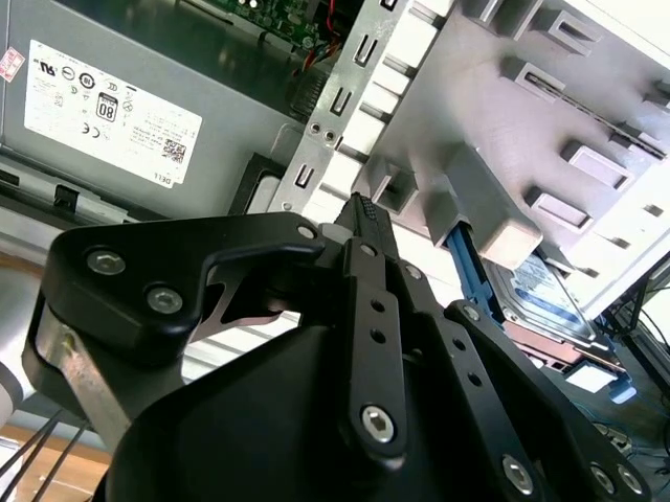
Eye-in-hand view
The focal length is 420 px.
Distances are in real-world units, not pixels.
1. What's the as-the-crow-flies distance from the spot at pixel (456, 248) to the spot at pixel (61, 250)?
30.0 cm
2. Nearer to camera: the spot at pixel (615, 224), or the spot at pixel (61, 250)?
the spot at pixel (61, 250)
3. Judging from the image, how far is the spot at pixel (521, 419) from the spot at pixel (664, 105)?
32.6 cm
